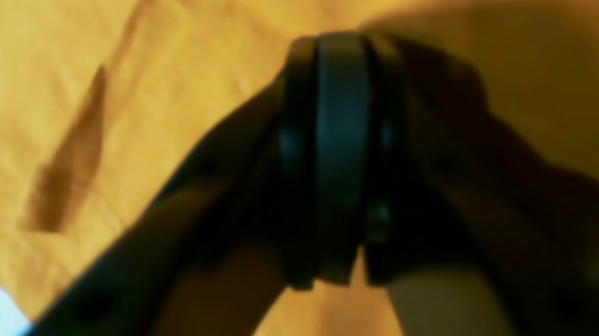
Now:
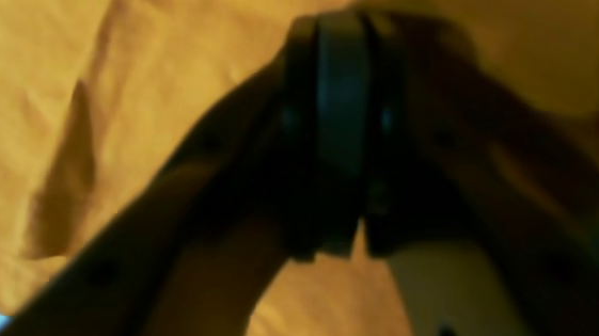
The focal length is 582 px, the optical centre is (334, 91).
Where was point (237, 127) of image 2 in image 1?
on the gripper
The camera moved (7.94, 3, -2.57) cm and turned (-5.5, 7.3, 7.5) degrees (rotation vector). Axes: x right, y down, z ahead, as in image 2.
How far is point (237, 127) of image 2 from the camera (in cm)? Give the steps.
Same point in image 1: it moves with the camera, so can't triangulate
Estimated depth ~ 9.1 cm
